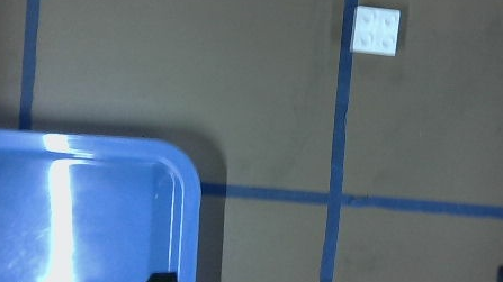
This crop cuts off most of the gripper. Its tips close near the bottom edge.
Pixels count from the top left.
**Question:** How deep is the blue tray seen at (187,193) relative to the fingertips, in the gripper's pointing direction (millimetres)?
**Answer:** 212 millimetres

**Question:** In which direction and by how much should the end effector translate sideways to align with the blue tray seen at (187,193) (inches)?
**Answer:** 4 inches left

